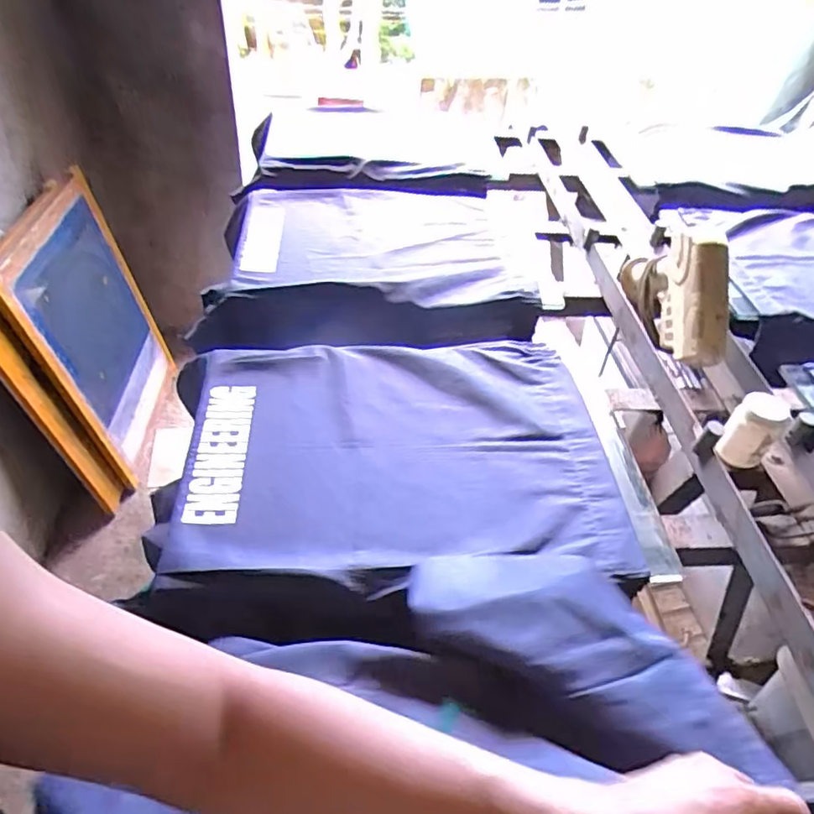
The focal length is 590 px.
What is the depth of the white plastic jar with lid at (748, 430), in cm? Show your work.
Opposite edges: (781, 397), (725, 465)
Actual size ≈ 12.3 cm
Size in pixels = sqrt((781 - 725)^2 + (465 - 397)^2) = 88 px
Depth = focal length * actual size / size in pixels = 590 * 12.3 / 88 = 82.5 cm
